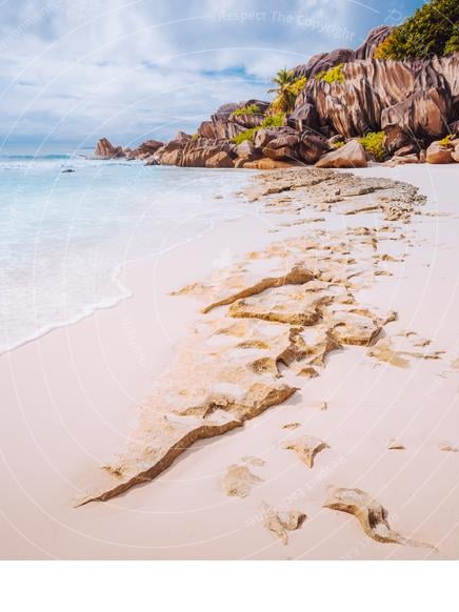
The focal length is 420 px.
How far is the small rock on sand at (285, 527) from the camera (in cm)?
196.3
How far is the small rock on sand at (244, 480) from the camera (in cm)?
222.9
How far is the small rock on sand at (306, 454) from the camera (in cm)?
238.1
